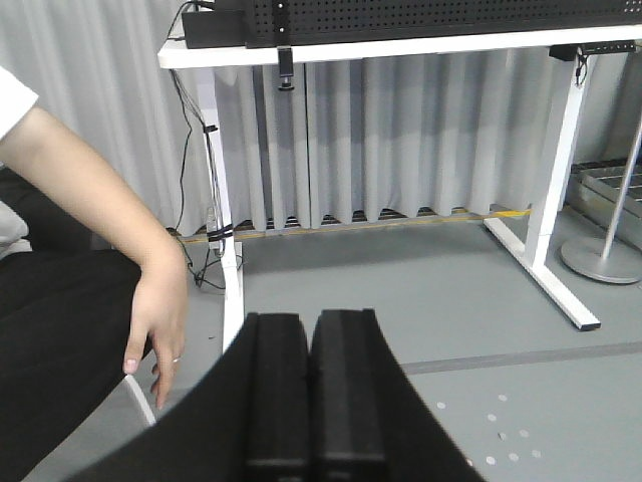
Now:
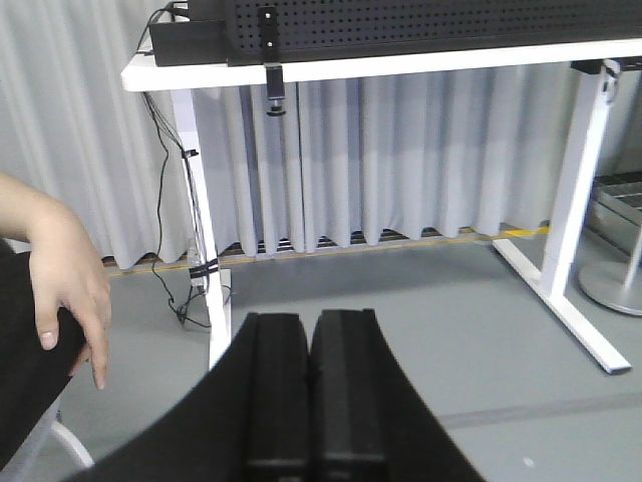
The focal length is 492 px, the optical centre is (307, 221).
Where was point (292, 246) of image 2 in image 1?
[299, 223]
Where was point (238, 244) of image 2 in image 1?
[249, 221]
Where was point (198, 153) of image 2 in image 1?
[217, 128]
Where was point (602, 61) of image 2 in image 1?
[575, 49]
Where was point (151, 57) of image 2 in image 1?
[181, 42]
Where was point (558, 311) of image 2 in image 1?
[539, 279]
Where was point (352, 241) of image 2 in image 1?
[354, 219]
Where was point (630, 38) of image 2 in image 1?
[592, 27]
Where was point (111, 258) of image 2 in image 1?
hidden
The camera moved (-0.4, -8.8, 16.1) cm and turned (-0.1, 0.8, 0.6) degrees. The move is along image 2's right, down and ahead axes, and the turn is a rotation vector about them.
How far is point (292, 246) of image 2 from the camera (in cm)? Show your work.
Same point in image 1: (299, 223)
Lens distortion: small
Without the rotation = (299, 223) rotated by (0.1, -0.8, -0.6) degrees = (292, 222)
Shift in y = 222 - 246 = -24 px
Pixels from centre = 222 - 221 = 1 px
Depth = (focal length * move down - pixels from centre * move ahead) / shift = (492 * (-8.8) - 1 * 16.1) / (-24) = (-4329.6 - 16.1) / (-24) = -4345.7 / (-24) = 181.1 cm
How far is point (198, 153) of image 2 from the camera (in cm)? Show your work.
Same point in image 1: (217, 128)
Lens distortion: small
Without the rotation = (217, 128) rotated by (0.1, -0.8, -0.6) degrees = (209, 128)
Shift in y = 128 - 153 = -25 px
Pixels from centre = 128 - 221 = -93 px
Depth = (focal length * move down - pixels from centre * move ahead) / shift = (492 * (-8.8) - (-93) * 16.1) / (-25) = (-4329.6 - (-1497.3)) / (-25) = -2832.3 / (-25) = 113.3 cm
